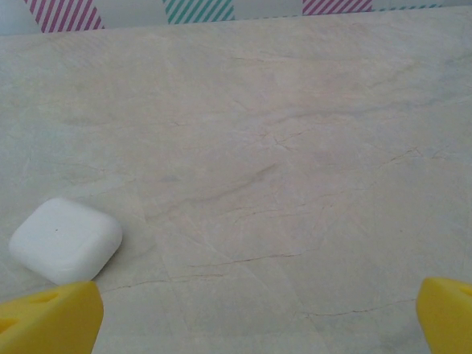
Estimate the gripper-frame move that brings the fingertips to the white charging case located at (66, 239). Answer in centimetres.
left 10.5, down 3.5, forward 7.2
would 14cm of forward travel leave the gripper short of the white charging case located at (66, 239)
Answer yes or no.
No
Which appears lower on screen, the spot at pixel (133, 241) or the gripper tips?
The gripper tips
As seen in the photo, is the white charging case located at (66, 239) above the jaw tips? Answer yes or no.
Yes
